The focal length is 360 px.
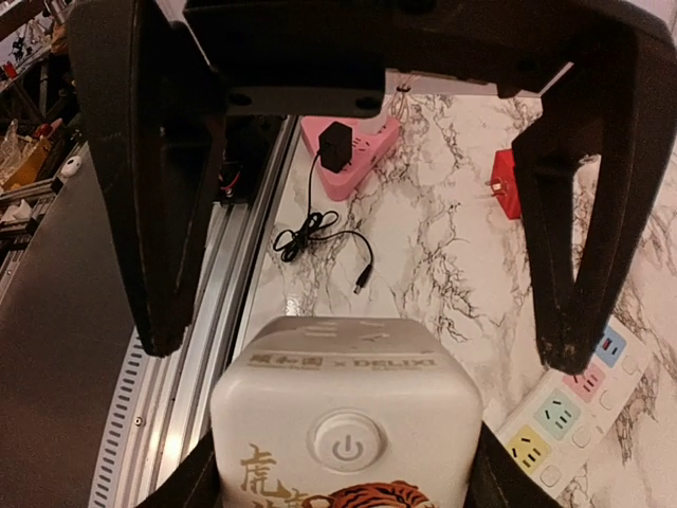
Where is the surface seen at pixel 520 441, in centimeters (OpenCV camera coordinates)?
(15.1, 15.0, 23.5)

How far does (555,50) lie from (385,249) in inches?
13.24

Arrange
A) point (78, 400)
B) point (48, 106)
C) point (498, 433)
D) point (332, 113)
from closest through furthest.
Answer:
point (332, 113) → point (498, 433) → point (78, 400) → point (48, 106)

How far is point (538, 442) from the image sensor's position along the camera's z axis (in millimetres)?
230

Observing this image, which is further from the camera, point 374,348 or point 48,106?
point 48,106

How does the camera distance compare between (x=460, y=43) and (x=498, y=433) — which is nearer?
(x=460, y=43)

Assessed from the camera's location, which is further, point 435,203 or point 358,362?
point 435,203

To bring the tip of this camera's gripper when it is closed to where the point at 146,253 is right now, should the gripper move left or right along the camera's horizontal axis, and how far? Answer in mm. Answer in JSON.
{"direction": "left", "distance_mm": 37}

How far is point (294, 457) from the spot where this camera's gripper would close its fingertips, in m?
0.031

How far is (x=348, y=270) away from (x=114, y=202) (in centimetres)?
33.8

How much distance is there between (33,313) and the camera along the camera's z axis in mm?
443

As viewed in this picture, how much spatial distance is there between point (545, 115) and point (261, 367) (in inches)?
4.04

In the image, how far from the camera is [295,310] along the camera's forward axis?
14.74 inches

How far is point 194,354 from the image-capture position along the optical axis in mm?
365

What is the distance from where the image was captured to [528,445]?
23.2cm

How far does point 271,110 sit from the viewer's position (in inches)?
4.40

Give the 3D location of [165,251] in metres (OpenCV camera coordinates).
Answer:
(-0.034, 0.000, 0.071)

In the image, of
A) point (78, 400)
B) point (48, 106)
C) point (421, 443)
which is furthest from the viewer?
point (48, 106)

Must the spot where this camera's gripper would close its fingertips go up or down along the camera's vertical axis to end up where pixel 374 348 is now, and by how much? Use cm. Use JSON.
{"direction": "up", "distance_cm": 2.9}

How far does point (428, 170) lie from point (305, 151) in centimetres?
18.1

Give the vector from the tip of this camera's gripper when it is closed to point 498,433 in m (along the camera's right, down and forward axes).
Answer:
(0.133, 0.093, 0.152)

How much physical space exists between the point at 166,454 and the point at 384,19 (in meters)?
0.388

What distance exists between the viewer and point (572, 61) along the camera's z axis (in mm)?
67

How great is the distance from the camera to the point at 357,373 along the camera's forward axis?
7.0 centimetres

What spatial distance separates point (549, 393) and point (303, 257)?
28.9cm

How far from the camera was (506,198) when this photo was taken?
383mm

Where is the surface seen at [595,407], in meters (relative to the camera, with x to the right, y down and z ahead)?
(0.223, 0.131, 0.232)
